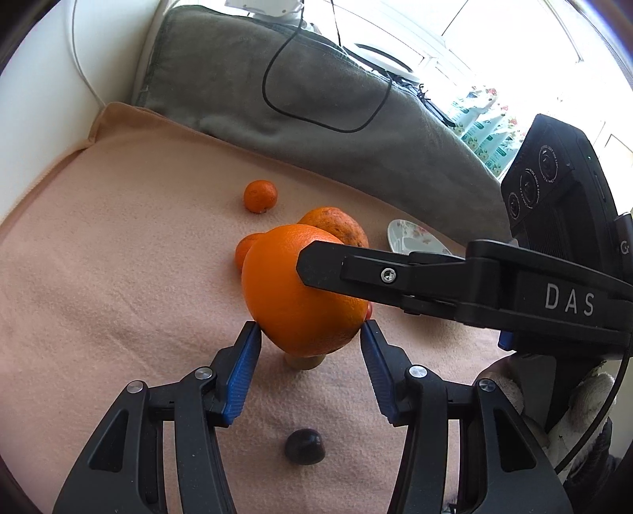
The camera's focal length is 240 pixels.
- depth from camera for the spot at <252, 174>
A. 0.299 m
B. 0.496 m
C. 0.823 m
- A
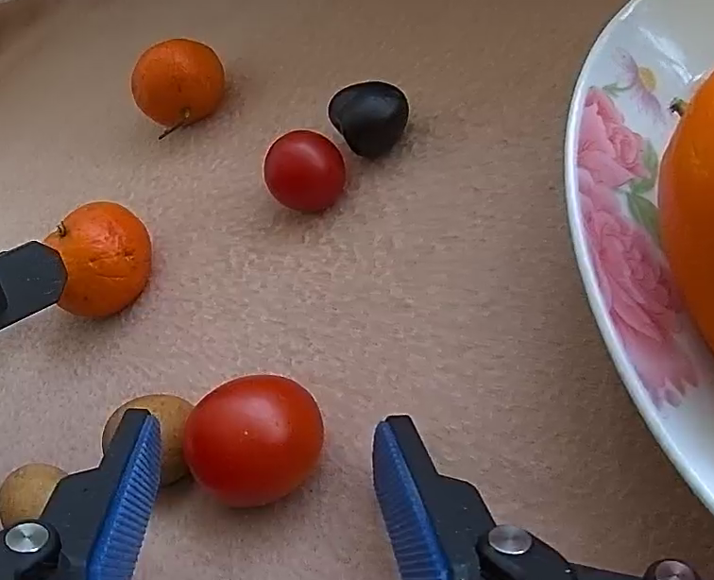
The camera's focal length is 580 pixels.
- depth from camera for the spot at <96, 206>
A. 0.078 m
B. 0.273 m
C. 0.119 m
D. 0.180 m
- D
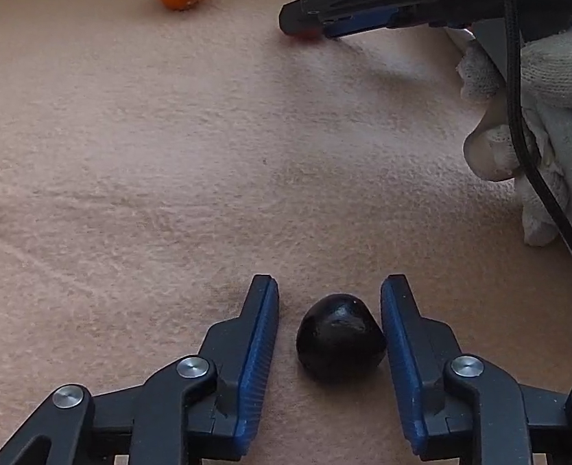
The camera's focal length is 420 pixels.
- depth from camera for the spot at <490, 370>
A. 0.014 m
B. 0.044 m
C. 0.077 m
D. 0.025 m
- C
